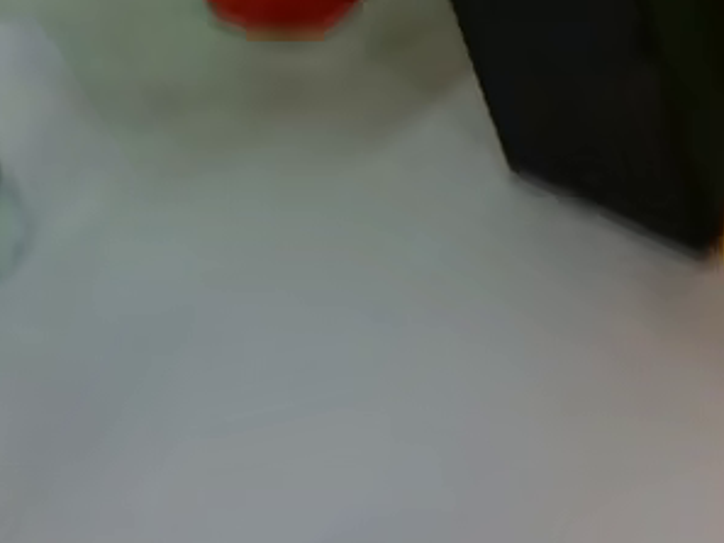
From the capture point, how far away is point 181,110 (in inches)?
20.74

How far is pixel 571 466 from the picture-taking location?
14.64 inches

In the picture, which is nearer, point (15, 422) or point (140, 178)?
point (15, 422)

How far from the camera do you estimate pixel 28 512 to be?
0.415 m

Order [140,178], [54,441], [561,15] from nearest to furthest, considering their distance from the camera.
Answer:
1. [561,15]
2. [54,441]
3. [140,178]

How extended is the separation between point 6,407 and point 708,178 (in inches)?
8.47

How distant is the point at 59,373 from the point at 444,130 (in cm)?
14.4

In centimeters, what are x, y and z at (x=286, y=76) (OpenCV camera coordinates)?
(-2.5, -6.6, 49.8)

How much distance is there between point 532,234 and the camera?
0.429m

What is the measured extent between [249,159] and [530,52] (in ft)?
0.444

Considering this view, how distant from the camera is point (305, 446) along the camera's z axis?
401 millimetres

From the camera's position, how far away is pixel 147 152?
0.515m

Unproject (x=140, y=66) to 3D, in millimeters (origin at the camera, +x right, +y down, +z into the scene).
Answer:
(-76, -70, 497)

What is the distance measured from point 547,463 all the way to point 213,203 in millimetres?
160

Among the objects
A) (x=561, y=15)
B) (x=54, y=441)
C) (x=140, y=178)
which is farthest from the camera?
(x=140, y=178)

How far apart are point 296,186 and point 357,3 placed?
0.062 m

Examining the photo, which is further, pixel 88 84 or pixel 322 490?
pixel 88 84

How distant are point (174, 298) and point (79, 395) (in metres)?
0.043

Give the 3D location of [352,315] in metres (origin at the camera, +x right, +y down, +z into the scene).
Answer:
(-0.003, 0.013, 0.429)

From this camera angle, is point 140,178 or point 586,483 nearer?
point 586,483

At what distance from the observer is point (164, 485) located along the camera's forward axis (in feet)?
1.333

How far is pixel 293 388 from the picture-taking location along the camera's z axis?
0.417 m

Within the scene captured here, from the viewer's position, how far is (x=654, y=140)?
377 millimetres
